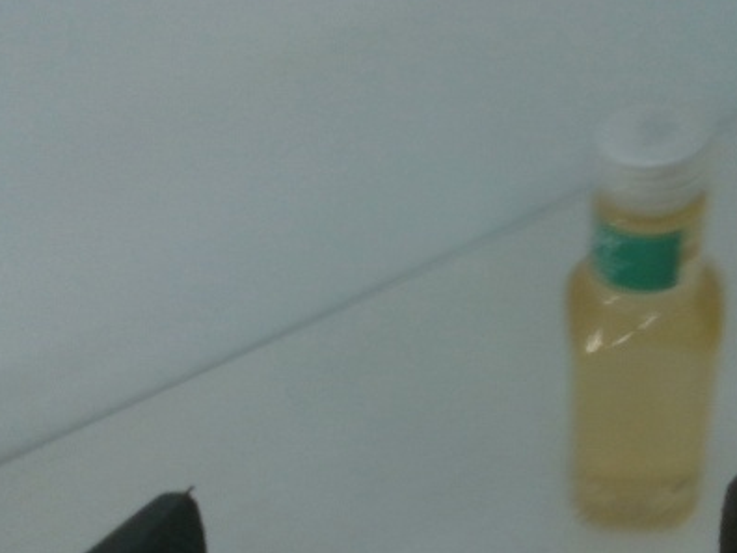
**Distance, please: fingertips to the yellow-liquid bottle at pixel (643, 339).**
22.1 cm.

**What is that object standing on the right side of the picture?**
It is a clear bottle holding a yellowish liquid, with a whitish cap and a green label on its neck.

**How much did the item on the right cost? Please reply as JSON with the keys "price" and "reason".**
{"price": null, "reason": "The photo does not show what it cost, so I can't tell."}

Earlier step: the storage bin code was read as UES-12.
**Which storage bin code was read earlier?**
The storage bin code read earlier was UES-12.

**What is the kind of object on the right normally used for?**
It is normally used for storing and pouring liquid.

